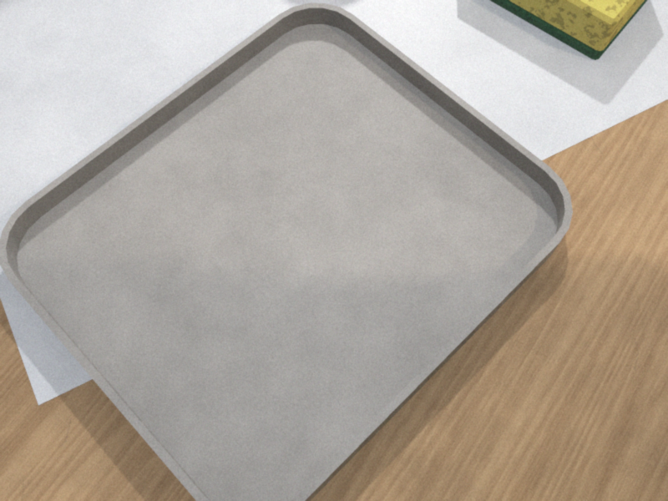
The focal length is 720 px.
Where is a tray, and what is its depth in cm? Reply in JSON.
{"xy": [284, 253], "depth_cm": 32.5}
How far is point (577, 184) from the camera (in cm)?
34.2
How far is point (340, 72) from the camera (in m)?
0.367
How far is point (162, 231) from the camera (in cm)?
33.0
